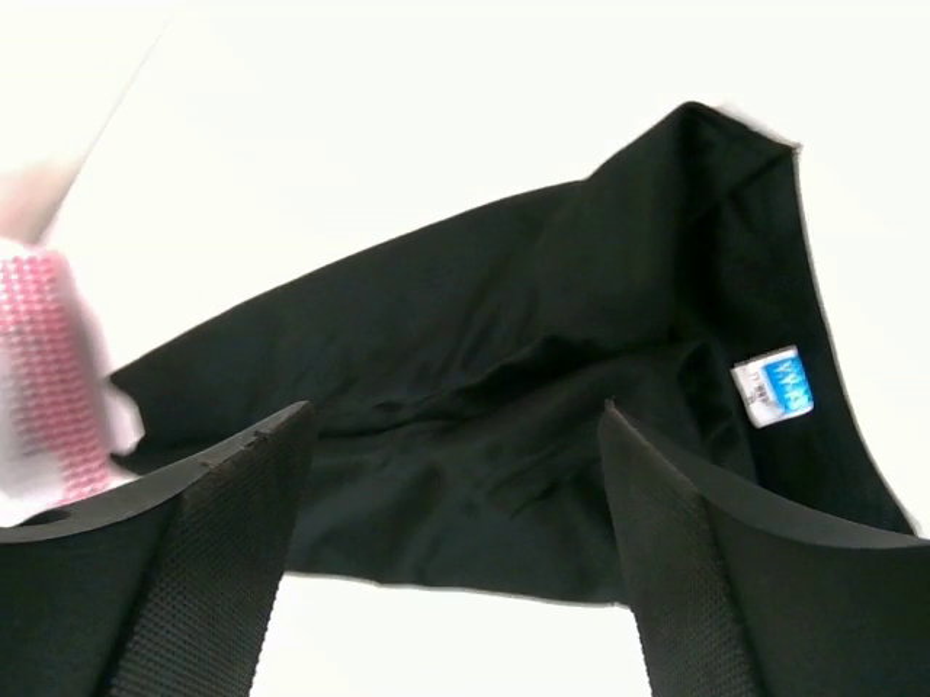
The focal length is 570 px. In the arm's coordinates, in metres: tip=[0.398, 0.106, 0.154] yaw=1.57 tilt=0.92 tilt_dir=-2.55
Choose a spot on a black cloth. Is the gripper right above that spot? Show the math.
Black cloth: at (459, 352)
Spot straight below the gripper: (622, 359)
Gap right in the picture: about -0.097 m
Gap up in the picture: about -0.008 m
Picture right, in the arm's axes = (cos(yaw), sin(yaw)) = (cos(1.57), sin(1.57)) = (0.001, 1.000)
Picture up, in the arm's axes = (-sin(yaw), cos(yaw)) = (-1.000, 0.001)
Move = gap right * picture right + gap up * picture up = -0.097 * (0.001, 1.000) + (-0.008) * (-1.000, 0.001) = (0.008, -0.097) m
New position = tip + move = (0.398, 0.106) + (0.008, -0.097) = (0.406, 0.009) m
Distance to move = sqrt(0.008^2 + (-0.097)^2) = 0.097 m
Lined up (within 0.02 m)? 0.097 >= 0.02, so no
